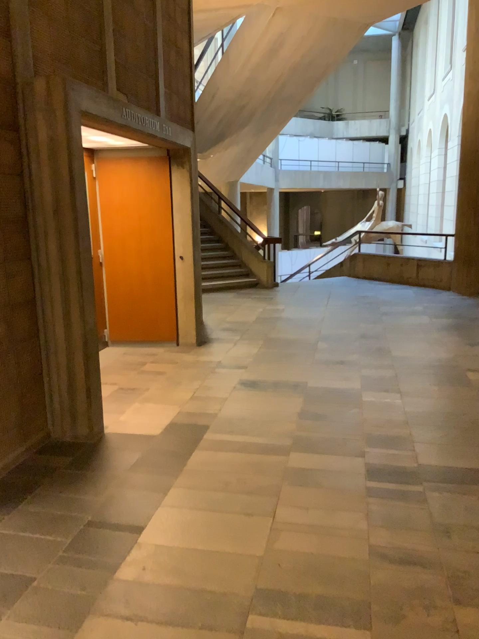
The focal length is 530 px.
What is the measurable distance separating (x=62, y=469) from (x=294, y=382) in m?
2.06

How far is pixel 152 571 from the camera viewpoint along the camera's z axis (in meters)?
2.24

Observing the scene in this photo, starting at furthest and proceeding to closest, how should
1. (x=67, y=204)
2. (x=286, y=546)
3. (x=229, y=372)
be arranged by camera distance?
(x=229, y=372)
(x=67, y=204)
(x=286, y=546)

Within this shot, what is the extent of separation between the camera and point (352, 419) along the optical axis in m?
3.72

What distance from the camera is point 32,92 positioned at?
305cm

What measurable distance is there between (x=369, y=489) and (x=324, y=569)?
705 millimetres

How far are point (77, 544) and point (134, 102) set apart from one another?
383cm

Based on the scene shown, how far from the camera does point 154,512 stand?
2672 mm

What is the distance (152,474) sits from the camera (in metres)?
3.05

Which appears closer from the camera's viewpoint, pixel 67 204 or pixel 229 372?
pixel 67 204

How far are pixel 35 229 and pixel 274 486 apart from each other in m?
2.05

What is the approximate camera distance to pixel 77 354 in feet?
11.3

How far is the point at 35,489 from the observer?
290 centimetres

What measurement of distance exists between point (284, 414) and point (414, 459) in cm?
100

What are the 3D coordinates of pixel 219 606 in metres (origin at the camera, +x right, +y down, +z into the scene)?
(-0.07, 1.13, 2.04)

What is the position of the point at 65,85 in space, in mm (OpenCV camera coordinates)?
(-1040, -1363, 3191)

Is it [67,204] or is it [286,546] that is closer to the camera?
[286,546]

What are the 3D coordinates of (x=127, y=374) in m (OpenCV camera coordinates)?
(-1.01, 0.56, 4.82)

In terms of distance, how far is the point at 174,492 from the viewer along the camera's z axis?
2.86m

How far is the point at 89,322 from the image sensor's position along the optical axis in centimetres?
347

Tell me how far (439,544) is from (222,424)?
5.53ft

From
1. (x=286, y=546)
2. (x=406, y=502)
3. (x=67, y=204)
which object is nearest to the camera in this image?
(x=286, y=546)
